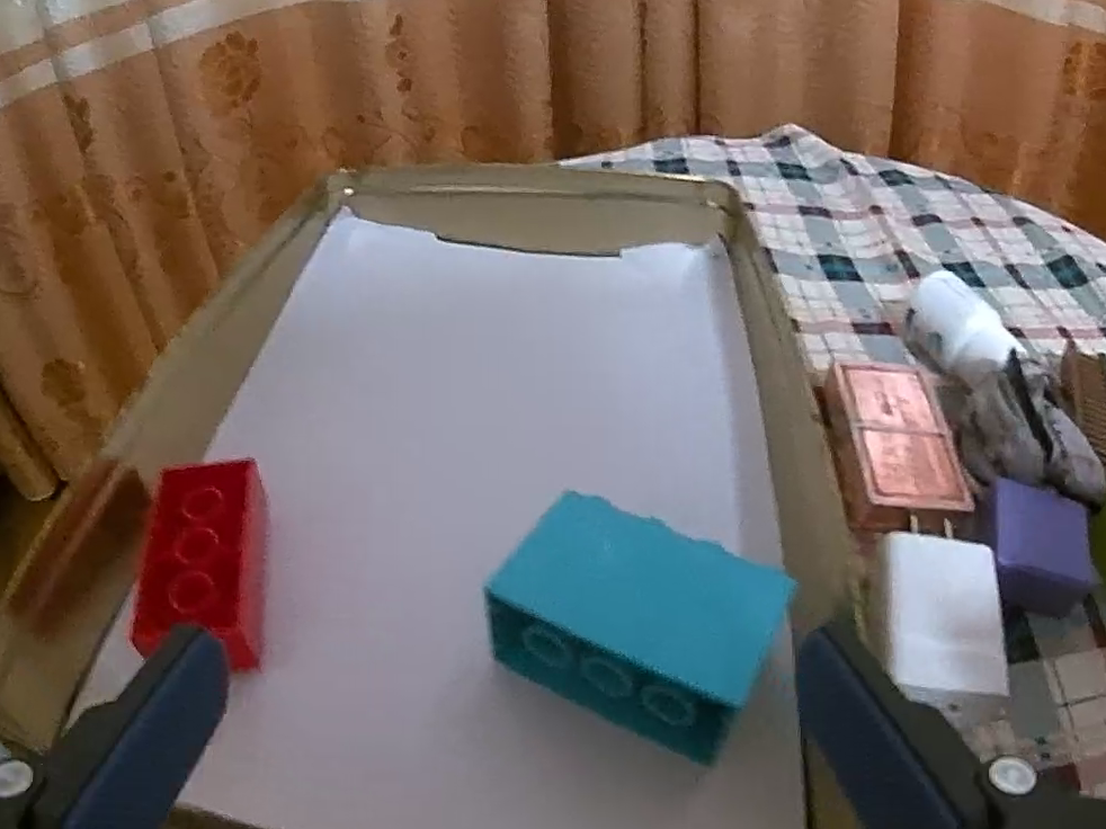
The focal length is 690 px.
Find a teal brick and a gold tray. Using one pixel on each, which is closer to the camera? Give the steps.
Teal brick: at (635, 623), depth ≈ 14.4 cm
Gold tray: at (788, 385), depth ≈ 20.3 cm
Depths: 14.4 < 20.3
Closer: teal brick
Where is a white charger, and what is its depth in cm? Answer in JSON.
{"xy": [941, 623], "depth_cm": 15.5}
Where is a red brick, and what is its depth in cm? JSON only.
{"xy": [203, 559], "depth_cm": 17.6}
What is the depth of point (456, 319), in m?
0.286
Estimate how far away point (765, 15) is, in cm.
49.2
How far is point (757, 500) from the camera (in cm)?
20.5
